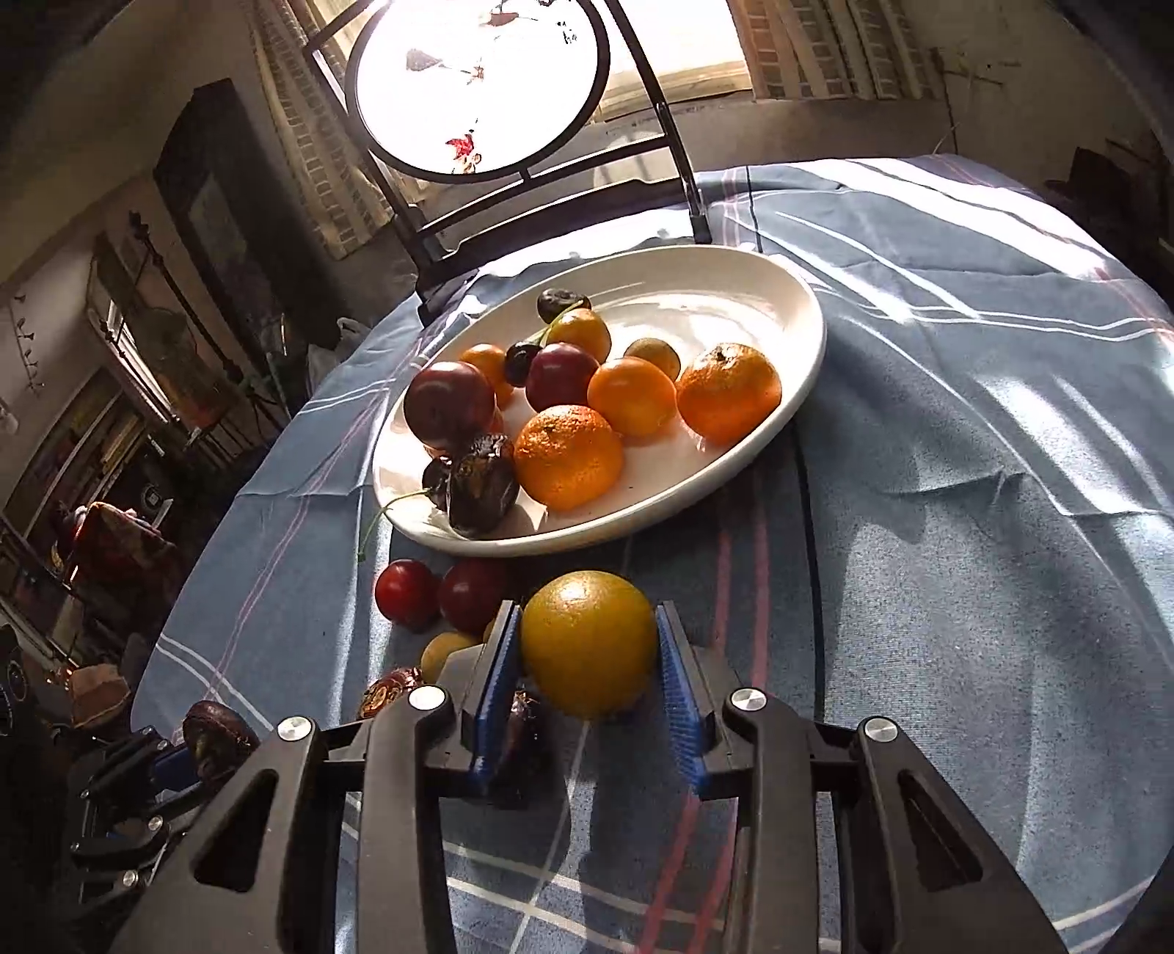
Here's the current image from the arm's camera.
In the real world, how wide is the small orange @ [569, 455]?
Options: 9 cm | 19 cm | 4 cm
4 cm
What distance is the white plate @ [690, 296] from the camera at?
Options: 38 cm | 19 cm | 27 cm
27 cm
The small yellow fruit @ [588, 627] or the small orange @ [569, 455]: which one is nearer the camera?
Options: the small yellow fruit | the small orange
the small yellow fruit
